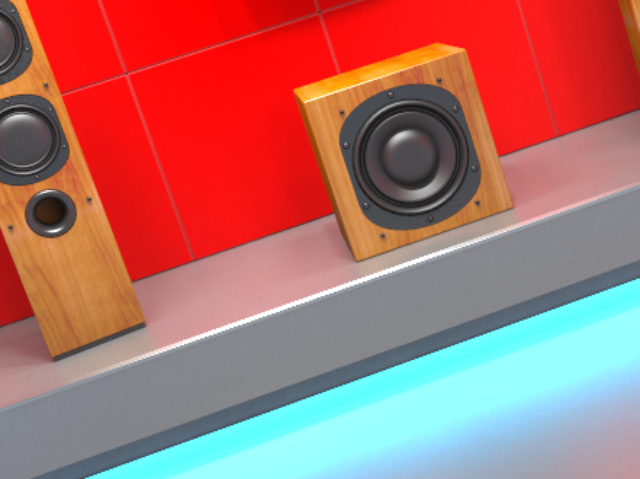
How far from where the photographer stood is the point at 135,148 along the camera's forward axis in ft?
10.8

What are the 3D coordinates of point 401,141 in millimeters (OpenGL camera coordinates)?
(171, 206, -2704)

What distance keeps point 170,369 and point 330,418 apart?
335mm

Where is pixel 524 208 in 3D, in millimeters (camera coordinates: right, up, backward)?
(436, 66, -2720)

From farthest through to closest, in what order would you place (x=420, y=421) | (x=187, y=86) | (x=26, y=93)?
(x=187, y=86) → (x=26, y=93) → (x=420, y=421)

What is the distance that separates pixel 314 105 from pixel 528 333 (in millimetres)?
662

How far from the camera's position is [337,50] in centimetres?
327

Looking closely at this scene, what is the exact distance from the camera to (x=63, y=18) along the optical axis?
3206 millimetres

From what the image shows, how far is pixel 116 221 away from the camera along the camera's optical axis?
3.31 meters

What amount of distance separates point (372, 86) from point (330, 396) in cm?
66

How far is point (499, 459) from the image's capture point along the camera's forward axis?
7.09 feet

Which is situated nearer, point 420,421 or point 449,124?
point 420,421

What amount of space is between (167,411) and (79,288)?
36cm

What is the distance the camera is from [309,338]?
2.59 meters

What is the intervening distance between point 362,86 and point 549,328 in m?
0.65

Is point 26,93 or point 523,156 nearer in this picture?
point 26,93

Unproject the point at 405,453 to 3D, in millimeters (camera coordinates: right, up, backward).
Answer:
(155, -385, -2326)

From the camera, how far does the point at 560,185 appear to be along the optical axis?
2.82m

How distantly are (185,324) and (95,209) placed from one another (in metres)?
0.31

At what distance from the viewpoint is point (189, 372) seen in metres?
2.58

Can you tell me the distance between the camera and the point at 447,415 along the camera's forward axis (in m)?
2.43

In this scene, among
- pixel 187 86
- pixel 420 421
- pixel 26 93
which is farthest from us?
pixel 187 86

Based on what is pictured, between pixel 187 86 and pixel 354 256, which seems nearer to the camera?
pixel 354 256
